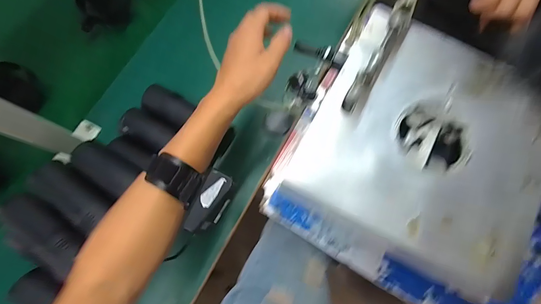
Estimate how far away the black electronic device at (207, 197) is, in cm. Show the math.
Endpoints: (225, 174), (193, 232)
Actual span: about 6.9 cm
Span in the image = sqrt((225 - 193)^2 + (232 - 174)^2) = 66 px
Focal length: about 290 px
Depth = focal length * actual span / span in the image = 290 * 6.9 / 66 = 30.3 cm
